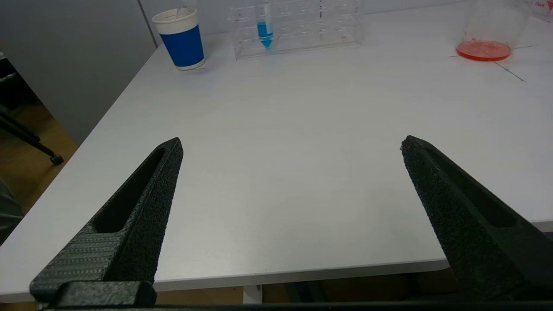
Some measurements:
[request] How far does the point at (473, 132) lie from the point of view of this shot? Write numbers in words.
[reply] Thirty centimetres.
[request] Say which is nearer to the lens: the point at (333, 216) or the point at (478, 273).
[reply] The point at (478, 273).
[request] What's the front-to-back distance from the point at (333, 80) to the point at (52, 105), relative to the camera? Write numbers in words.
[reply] Forty-eight centimetres.
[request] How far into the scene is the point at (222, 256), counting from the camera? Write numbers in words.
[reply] Twenty-three centimetres.
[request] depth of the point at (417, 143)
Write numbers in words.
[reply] Eleven centimetres.
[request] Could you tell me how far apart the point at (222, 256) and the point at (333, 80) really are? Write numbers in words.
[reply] Thirty centimetres.
